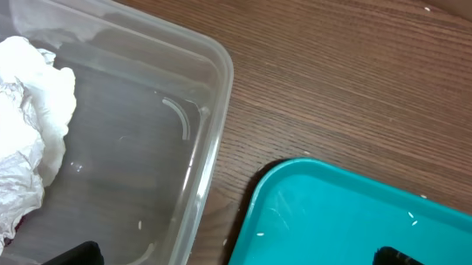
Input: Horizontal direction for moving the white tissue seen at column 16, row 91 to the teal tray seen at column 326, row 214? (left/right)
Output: right
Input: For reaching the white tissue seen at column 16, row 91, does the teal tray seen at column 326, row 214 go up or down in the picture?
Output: up
